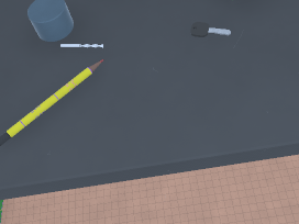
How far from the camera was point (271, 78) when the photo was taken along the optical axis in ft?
1.35

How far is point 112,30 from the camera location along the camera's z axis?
1.584 ft

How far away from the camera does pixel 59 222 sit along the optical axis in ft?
4.04

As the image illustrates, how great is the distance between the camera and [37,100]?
0.44m

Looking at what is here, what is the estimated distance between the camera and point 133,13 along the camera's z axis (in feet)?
1.62

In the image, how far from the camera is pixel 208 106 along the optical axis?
1.328 feet

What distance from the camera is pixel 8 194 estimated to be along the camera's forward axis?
0.40m

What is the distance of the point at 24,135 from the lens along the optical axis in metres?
0.42

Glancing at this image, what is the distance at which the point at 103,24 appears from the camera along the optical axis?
49.0 centimetres
